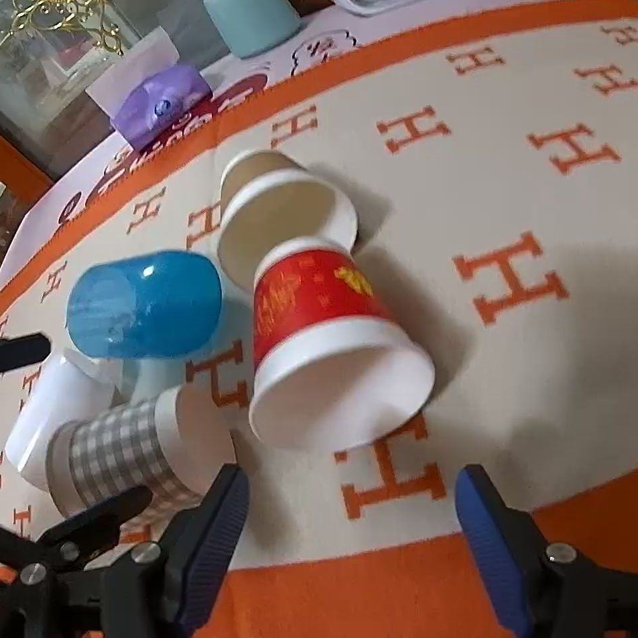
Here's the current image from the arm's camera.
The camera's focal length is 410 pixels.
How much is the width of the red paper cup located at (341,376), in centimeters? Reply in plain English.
My estimate is 6.3 cm.
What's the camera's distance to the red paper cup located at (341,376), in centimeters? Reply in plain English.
16.8 cm or so.
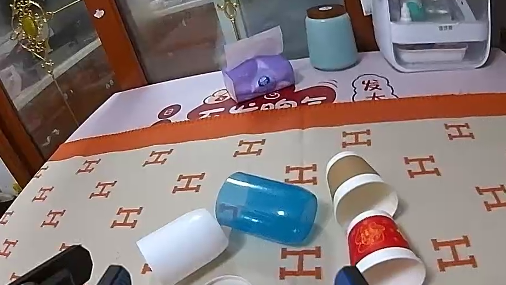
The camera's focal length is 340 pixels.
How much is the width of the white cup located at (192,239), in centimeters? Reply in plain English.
My estimate is 5.9 cm.
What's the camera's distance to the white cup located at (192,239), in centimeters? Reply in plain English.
36.1 cm or so.
